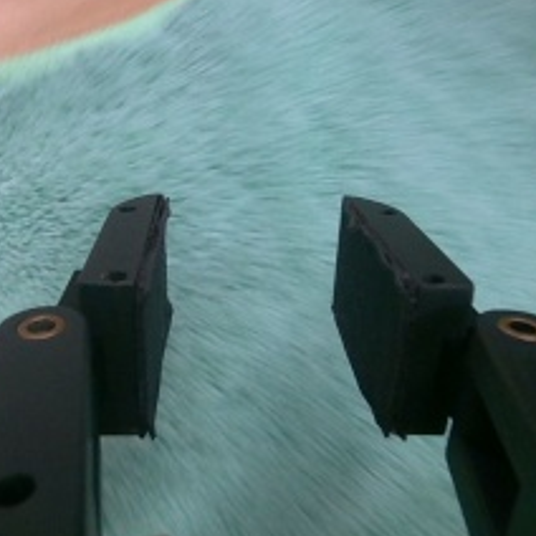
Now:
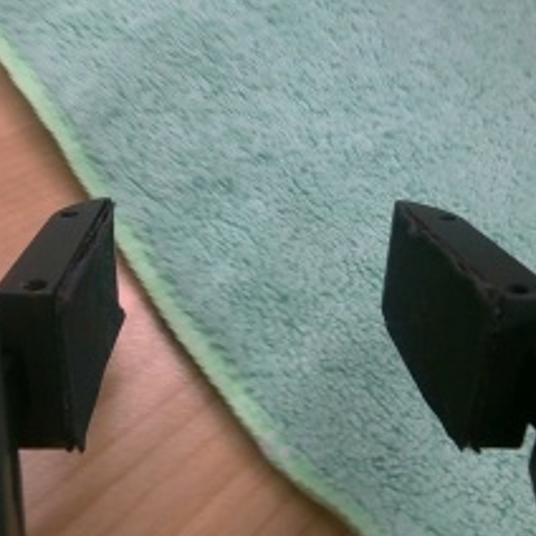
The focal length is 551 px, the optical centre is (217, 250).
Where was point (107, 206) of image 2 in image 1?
on the gripper
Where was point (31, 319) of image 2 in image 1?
on the gripper
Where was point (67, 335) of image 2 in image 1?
on the gripper
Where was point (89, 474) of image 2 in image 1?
out of view
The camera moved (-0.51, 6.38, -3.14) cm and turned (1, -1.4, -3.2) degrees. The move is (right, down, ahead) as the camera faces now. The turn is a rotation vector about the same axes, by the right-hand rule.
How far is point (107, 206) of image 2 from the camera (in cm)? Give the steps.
In image 1: it moves with the camera, so can't triangulate
Estimated depth ≈ 9.7 cm
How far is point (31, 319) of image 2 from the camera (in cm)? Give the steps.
In image 1: it moves with the camera, so can't triangulate
Estimated depth ≈ 7.0 cm
